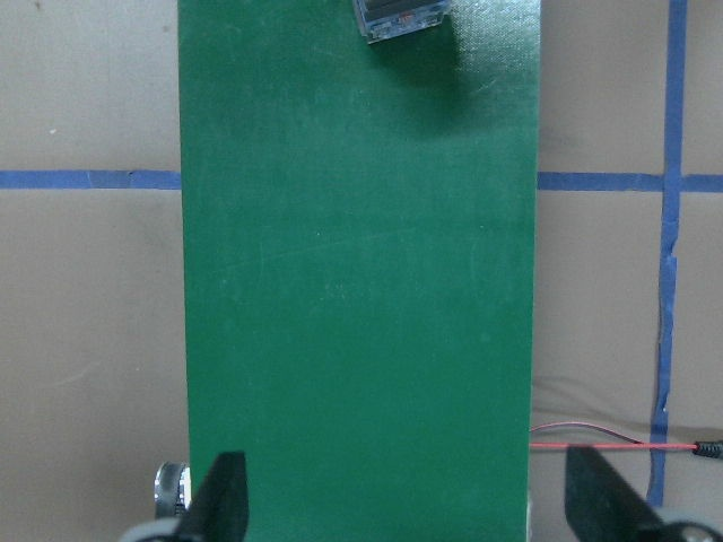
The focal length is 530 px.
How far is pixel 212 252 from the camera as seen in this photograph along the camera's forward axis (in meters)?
0.221

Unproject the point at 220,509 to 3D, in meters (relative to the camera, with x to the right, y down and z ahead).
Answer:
(-0.033, 0.055, 0.120)

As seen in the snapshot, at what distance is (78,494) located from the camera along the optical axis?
30.5cm

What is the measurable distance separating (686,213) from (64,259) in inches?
13.73

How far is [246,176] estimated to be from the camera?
21.9cm

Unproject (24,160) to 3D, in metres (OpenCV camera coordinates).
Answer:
(-0.188, -0.061, 0.289)

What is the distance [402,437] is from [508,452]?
0.153 ft

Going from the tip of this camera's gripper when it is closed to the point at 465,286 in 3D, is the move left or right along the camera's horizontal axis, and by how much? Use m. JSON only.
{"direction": "right", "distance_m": 0.032}

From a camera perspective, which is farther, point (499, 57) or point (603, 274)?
point (603, 274)

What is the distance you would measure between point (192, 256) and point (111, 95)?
13.0 centimetres

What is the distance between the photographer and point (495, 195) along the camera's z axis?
0.220 m

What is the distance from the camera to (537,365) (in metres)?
0.300

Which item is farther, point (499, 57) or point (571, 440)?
point (571, 440)

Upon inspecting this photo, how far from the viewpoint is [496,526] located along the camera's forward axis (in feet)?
0.763

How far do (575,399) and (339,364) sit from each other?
0.510ft

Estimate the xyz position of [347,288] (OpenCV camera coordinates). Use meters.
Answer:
(-0.007, 0.007, 0.224)

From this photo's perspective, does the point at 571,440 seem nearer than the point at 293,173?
No

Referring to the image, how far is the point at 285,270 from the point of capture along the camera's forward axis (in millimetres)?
223

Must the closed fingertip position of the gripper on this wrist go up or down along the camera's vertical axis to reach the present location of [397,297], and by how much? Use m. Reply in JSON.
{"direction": "up", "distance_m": 0.046}

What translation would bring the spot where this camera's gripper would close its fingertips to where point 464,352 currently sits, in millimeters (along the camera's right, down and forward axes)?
(32, -23, 66)

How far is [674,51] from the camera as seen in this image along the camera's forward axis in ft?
0.938

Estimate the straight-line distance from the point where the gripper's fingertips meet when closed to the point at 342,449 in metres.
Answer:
0.076

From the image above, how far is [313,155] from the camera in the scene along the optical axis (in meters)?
0.219

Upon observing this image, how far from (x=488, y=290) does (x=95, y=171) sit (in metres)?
0.222

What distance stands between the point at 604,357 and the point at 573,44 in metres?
0.175
